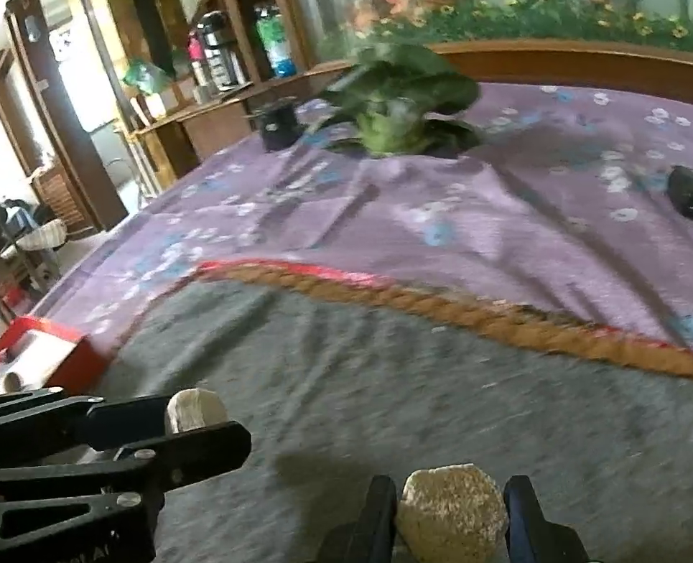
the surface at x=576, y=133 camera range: 37.7 centimeters
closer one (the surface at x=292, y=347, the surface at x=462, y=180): the surface at x=292, y=347
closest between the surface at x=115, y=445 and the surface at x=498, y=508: the surface at x=498, y=508
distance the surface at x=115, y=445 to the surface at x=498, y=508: 14.9 centimeters
